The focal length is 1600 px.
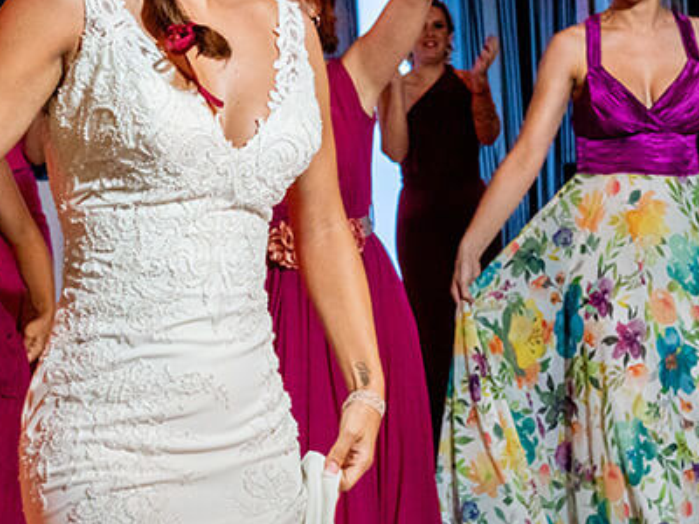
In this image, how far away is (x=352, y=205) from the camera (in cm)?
403

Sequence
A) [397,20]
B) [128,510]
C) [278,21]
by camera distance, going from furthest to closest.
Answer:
1. [397,20]
2. [278,21]
3. [128,510]

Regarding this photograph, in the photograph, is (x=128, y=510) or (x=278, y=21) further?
(x=278, y=21)

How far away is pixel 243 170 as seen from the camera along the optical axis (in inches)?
86.3

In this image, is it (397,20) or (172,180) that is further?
(397,20)

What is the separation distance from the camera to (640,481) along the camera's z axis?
13.8 feet

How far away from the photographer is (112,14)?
2.14m

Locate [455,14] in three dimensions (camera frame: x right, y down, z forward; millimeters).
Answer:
(731, -1710, 11004)

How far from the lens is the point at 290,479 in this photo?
219cm

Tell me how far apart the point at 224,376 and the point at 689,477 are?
7.74 ft

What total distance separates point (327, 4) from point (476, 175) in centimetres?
249

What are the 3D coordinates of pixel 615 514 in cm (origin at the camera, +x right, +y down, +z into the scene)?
(70, 67, 425)

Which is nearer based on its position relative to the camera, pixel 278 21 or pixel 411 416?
pixel 278 21

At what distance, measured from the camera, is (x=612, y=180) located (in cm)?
431

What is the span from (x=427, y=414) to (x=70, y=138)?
1999 mm

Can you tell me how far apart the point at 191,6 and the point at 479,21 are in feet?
29.2

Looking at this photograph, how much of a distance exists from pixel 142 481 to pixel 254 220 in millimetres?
415

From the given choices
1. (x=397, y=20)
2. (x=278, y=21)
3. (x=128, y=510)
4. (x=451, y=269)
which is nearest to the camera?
(x=128, y=510)

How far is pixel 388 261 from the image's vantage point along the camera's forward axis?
421cm

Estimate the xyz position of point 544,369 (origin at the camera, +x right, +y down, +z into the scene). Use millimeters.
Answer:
(527, 289, 4336)

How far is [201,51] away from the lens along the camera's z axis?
2.21 m

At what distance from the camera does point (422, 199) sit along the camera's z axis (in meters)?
6.44

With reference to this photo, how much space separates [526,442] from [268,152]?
7.60 ft
